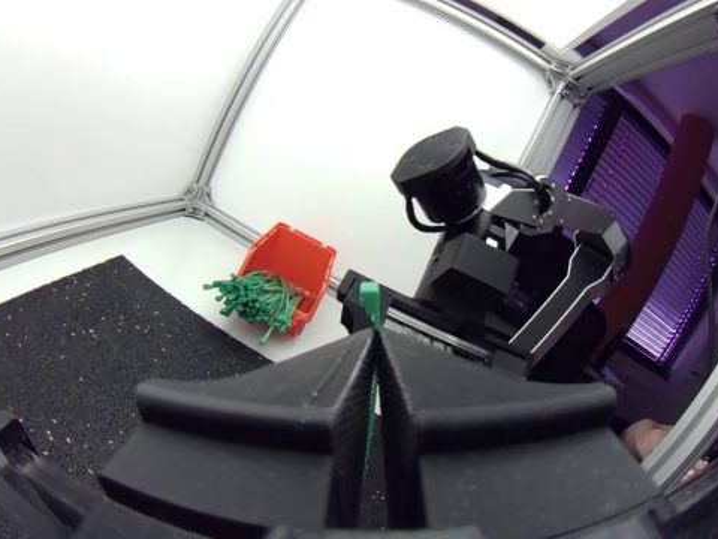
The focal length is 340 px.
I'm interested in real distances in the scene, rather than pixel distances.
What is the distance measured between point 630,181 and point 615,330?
49.51 inches

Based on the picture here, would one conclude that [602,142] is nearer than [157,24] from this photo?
No

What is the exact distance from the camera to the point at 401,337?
9.7 centimetres

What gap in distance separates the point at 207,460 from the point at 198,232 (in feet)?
2.687

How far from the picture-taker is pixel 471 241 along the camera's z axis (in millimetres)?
198

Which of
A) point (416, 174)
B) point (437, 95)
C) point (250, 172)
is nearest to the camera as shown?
point (416, 174)

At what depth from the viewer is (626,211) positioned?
2.172 m

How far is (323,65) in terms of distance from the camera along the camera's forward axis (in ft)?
2.368

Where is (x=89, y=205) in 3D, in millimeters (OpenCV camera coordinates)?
(-518, -108, 488)

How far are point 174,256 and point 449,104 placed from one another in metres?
0.699

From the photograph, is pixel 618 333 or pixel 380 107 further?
pixel 618 333

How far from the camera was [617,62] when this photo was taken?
0.411 m

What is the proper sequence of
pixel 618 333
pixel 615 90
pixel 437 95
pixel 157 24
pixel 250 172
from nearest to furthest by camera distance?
pixel 157 24, pixel 437 95, pixel 250 172, pixel 618 333, pixel 615 90

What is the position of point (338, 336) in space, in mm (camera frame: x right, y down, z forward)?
(-42, 136, 684)

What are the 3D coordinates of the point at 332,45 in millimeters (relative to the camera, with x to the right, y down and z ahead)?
(-71, -548, 704)

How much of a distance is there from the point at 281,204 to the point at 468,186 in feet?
2.207

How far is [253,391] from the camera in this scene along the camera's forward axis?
49 mm

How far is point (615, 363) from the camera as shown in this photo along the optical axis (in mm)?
2258

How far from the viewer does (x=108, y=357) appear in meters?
0.318

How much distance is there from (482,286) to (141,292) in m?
0.489

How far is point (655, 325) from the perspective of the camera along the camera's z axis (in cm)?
224.2

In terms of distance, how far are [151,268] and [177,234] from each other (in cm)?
18.3
